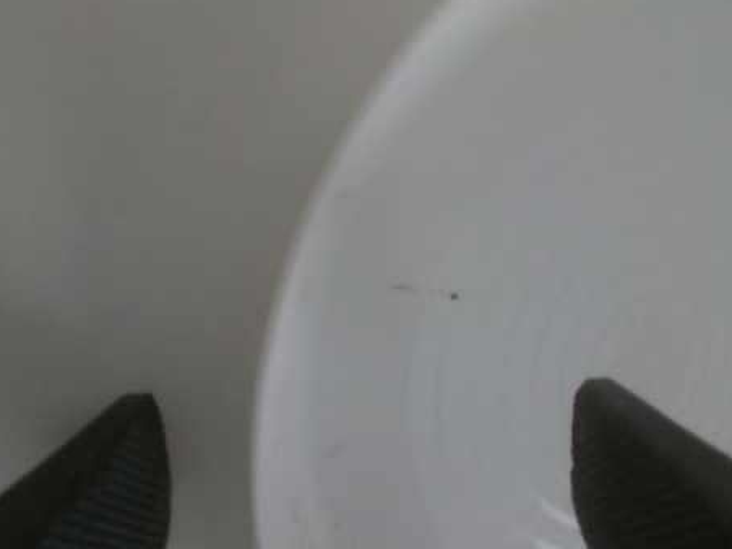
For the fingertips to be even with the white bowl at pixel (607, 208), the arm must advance 0.041 metres.
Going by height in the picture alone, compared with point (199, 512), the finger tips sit higher.
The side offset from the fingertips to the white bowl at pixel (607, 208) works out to 0.048 metres right.
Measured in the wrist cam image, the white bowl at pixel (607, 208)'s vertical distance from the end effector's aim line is 0.025 metres up.
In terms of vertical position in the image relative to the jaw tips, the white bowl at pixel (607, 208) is further up.
